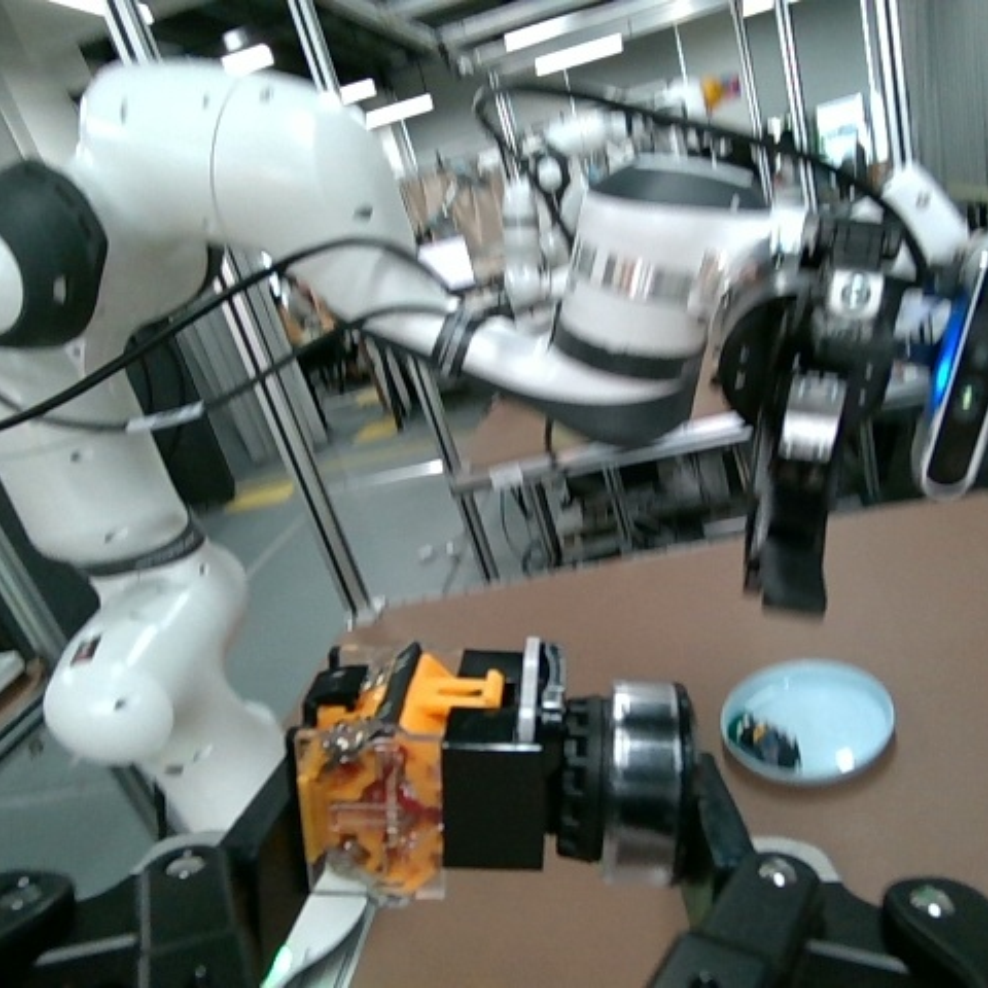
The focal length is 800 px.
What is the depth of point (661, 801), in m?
0.130
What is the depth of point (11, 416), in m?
0.536
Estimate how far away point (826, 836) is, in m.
0.741
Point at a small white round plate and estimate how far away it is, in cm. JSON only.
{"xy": [805, 721], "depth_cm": 87.2}
